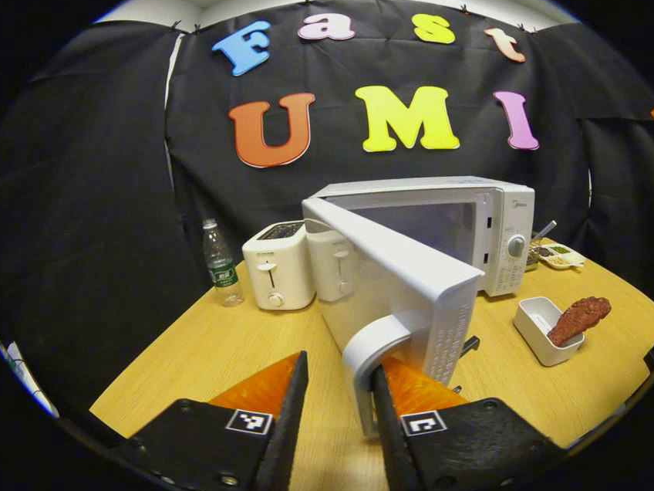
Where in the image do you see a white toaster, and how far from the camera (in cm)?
[274,265], 44.0 cm

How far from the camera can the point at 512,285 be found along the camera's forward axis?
15.10 inches

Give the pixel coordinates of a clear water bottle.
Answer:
(220, 263)

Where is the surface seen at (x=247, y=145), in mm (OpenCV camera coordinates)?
(-276, -381, 743)

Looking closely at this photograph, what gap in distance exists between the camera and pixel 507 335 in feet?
0.98

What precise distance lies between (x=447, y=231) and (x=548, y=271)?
0.32 m

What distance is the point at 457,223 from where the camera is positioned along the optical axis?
1.518ft

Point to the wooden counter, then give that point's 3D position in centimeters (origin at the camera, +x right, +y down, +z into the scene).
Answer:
(201, 357), at (-22.1, 21.8, 34.6)

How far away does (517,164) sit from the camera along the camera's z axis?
2.232 feet

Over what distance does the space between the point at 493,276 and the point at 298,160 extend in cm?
67.7

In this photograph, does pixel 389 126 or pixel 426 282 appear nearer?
pixel 426 282

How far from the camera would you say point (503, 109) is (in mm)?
622

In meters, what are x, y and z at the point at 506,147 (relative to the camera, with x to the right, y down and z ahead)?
(0.662, -0.420, 0.673)

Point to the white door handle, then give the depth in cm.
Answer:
(372,349), 11.8 cm

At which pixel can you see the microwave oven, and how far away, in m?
[471,218], 0.394 m

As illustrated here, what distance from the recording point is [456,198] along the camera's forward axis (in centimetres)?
36.3

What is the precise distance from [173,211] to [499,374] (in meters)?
0.98

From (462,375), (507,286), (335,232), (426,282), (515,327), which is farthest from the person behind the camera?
(507,286)

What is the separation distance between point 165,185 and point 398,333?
885 mm

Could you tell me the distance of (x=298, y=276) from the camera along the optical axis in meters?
0.46

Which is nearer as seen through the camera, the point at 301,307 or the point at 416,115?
the point at 301,307

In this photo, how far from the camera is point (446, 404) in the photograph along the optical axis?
74mm
